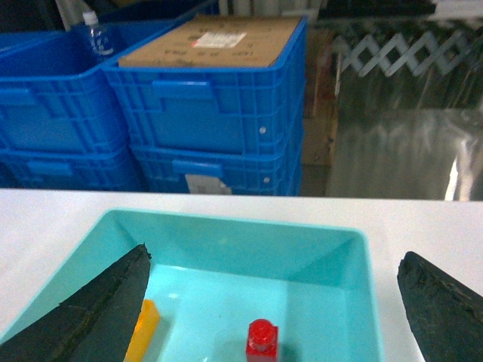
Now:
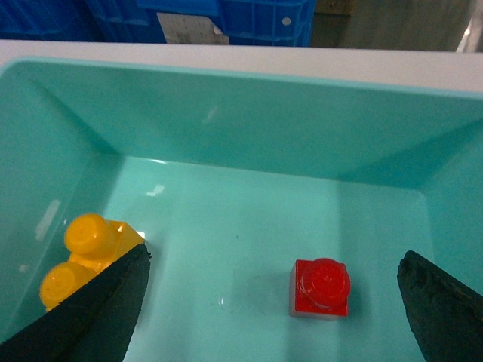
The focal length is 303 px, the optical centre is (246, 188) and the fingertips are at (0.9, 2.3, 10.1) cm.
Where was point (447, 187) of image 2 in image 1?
[351, 284]
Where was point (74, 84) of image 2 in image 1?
[136, 222]
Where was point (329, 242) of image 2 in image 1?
[278, 319]
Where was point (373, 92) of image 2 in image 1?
[288, 228]
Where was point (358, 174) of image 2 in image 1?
[298, 277]
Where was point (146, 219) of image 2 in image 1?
[164, 303]
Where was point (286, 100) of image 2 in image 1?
[246, 232]
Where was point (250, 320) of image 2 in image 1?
out of view
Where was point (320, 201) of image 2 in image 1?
[276, 294]
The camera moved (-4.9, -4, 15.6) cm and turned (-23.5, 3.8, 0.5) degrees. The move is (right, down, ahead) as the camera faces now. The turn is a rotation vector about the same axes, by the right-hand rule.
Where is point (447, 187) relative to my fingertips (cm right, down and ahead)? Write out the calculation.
Match in image 1: (351, 284)
Lens distortion: small
Without the rotation = (351, 284) rotated by (23.5, -3.8, -0.5) degrees = (325, 155)
Shift in x = 325 - 447 = -122 px
Pixels from centre = 325 - 246 = 79 px
Depth = (focal length × move right - pixels from centre × move ahead) / shift = (303 × (-4.9) - 79 × 15.6) / (-122) = (-1484.7 - 1232.4) / (-122) = -2717.1 / (-122) = 22.3 cm
Right of the camera ≈ 15.0 cm
Down from the camera ≈ -0.1 cm
From the fingertips = (right, down, depth) - fingertips = (15.0, -0.1, 22.3) - (0.9, 2.3, 10.1) = (14.1, -2.4, 12.2) cm
Between the fingers? no
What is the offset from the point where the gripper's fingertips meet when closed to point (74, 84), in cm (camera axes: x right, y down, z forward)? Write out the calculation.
Match in image 1: (136, 222)
Lens distortion: small
Without the rotation = (136, 222) rotated by (23.5, -3.8, -0.5) degrees = (107, 95)
Shift in x = 107 - 74 = 33 px
Pixels from centre = 107 - 246 = -139 px
Depth = (focal length × move right - pixels from centre × move ahead) / shift = (303 × (-4.9) - (-139) × 15.6) / 33 = (-1484.7 - (-2168.4)) / 33 = 683.7 / 33 = 20.7 cm
Right of the camera ≈ -11.9 cm
Down from the camera ≈ -7.2 cm
From the fingertips = (right, down, depth) - fingertips = (-11.9, -7.2, 20.7) - (0.9, 2.3, 10.1) = (-12.8, -9.5, 10.6) cm
Between the fingers? no
